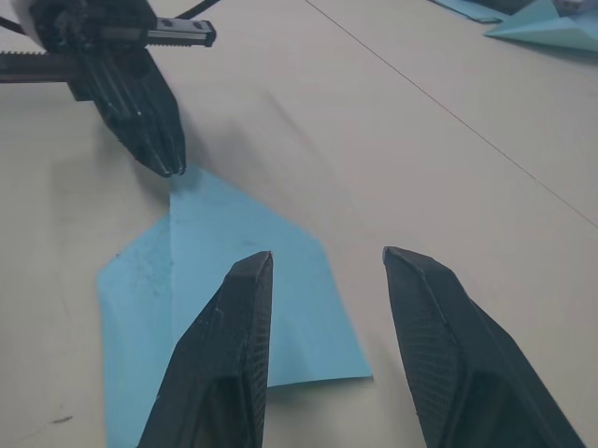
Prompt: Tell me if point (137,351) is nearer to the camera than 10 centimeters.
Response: No

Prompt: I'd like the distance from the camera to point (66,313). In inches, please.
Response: ~6.0 inches

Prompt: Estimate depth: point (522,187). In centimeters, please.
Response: ~26.4 centimeters

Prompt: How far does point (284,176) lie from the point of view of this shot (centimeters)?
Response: ~23.1 centimeters

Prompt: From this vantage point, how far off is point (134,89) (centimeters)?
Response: ~17.5 centimeters

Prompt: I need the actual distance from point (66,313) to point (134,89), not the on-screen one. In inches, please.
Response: ~4.2 inches

